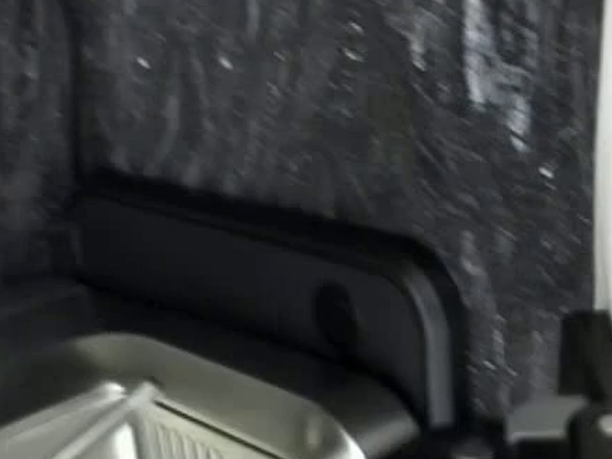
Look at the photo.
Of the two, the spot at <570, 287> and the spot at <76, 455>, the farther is the spot at <76, 455>.
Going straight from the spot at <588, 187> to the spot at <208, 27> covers 21.6 cm.
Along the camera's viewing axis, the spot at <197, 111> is 51.7 cm out.
